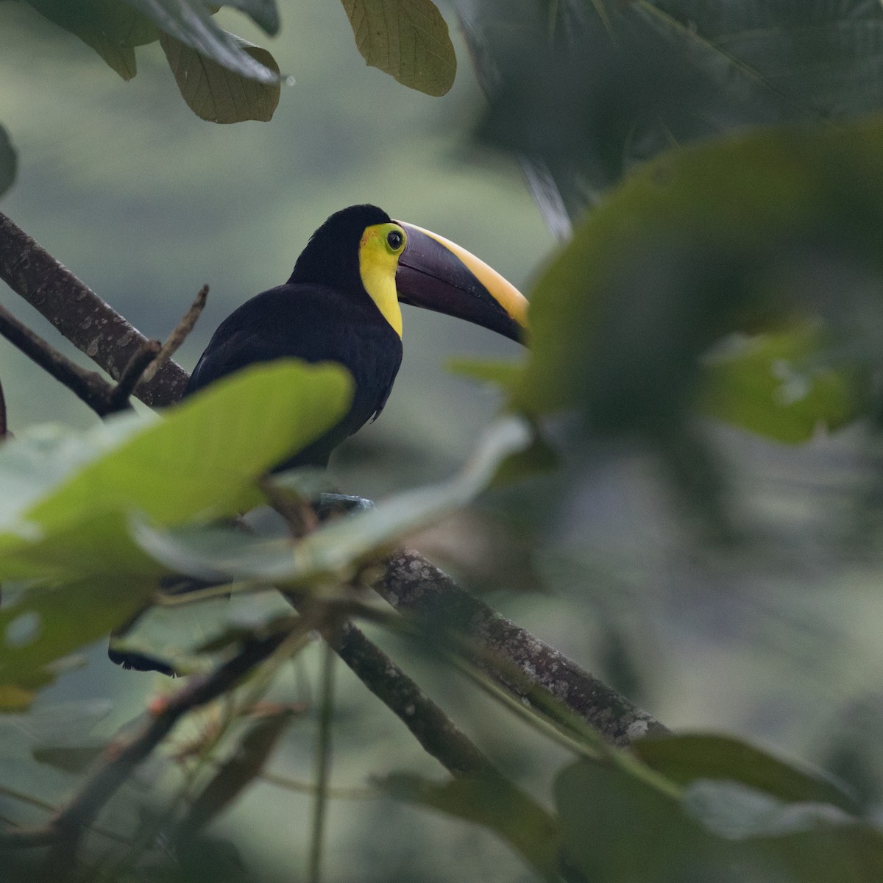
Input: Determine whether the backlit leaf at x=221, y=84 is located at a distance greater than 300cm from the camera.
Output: No.
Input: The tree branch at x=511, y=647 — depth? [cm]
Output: Close to 152.5cm.
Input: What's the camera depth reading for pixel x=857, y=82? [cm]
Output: The camera is 96.1cm from pixel x=857, y=82.
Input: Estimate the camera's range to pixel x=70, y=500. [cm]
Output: Around 90.6cm.
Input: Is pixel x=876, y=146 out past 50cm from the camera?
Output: Yes.
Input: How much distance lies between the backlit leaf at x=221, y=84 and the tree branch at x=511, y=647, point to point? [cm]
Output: Roughly 63.5cm.
